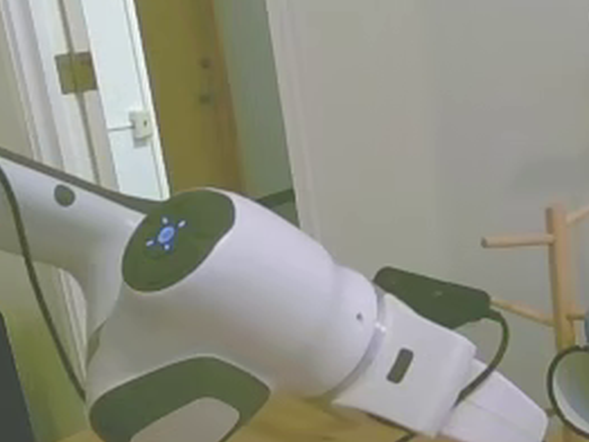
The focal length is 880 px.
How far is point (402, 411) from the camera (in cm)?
50.8
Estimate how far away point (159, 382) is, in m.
0.487
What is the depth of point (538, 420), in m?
0.543
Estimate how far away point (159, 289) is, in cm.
45.3
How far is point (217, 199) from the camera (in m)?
0.471
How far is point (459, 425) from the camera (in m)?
0.515
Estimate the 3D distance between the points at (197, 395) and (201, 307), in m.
0.058
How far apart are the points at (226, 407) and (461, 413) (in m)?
0.137
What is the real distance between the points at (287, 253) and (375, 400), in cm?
10.7
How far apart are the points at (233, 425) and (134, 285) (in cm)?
10.6
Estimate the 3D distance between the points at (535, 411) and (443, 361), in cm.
7.6
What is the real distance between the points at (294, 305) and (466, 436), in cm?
13.0
